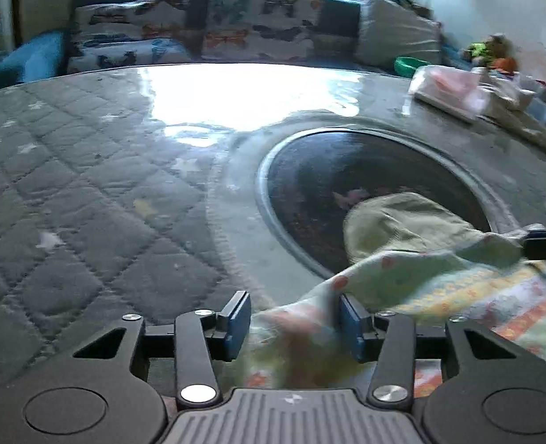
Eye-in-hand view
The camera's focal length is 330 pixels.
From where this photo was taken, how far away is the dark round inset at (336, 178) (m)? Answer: around 0.296 metres
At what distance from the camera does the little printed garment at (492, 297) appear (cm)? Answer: around 17.4 centimetres
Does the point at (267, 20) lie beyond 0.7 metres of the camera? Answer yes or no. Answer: yes
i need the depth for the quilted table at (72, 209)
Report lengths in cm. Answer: around 22.3 centimetres
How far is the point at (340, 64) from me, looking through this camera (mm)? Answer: around 1648 millimetres
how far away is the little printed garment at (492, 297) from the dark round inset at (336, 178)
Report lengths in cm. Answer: around 17.2 centimetres
